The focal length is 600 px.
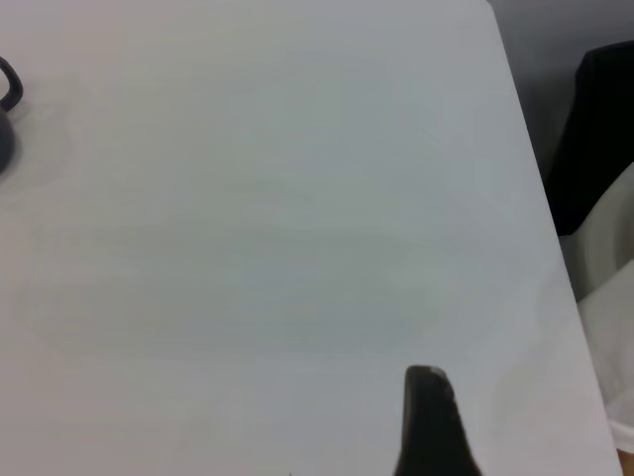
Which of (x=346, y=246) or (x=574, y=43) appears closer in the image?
(x=346, y=246)

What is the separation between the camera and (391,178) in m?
0.579

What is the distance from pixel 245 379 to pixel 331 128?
0.887 feet

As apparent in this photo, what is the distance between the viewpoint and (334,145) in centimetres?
59.6

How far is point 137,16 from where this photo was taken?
675 mm

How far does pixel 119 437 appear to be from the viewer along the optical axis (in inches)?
17.42

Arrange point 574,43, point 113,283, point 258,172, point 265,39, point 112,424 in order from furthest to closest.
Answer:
point 574,43
point 265,39
point 258,172
point 113,283
point 112,424

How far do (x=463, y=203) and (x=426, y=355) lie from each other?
159 millimetres

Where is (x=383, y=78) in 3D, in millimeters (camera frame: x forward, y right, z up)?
(647, 77, 176)

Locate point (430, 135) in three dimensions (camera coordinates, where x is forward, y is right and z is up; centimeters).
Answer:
(61.0, 12.0, 10.9)

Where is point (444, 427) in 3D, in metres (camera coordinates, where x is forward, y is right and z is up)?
(0.099, 0.022, -0.030)

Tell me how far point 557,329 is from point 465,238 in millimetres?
109

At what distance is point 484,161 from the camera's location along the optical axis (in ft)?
1.955

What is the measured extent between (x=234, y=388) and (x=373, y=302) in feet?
0.444

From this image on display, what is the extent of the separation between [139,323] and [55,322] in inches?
2.56

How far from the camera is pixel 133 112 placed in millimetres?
603

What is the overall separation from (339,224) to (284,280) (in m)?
0.076

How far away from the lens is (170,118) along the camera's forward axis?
0.602 m

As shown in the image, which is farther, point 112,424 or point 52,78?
point 52,78

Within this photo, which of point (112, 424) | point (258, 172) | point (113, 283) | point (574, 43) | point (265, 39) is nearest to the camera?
point (112, 424)

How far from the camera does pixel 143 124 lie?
0.596 m

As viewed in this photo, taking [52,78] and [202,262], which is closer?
[202,262]

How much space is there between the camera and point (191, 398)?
1.510ft
